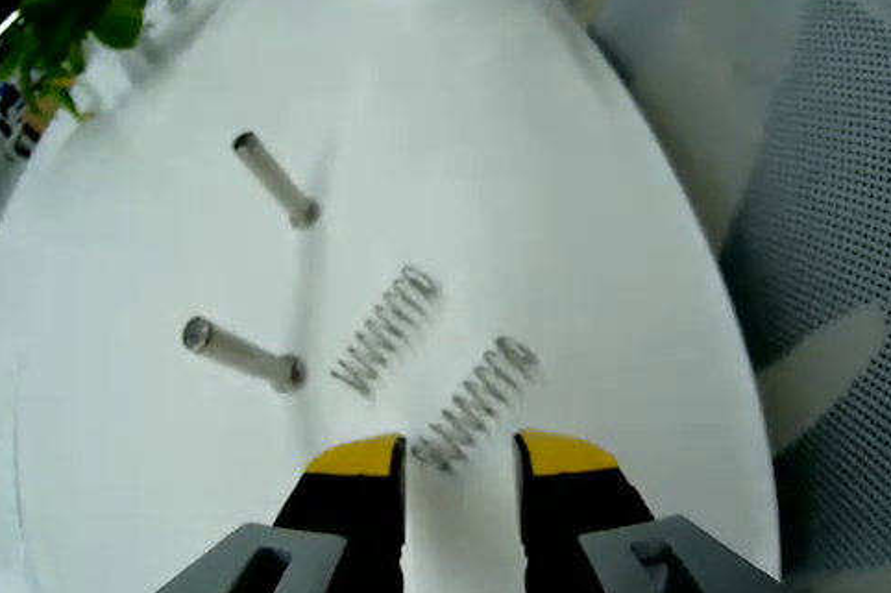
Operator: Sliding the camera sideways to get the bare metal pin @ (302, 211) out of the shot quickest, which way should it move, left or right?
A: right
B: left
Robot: A: right
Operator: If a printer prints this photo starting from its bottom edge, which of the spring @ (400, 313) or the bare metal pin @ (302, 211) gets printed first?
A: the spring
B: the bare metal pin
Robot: A: the spring
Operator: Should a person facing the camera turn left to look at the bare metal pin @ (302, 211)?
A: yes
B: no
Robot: B: no
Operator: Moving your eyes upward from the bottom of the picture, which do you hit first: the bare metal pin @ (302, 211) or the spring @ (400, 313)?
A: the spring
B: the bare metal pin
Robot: A: the spring
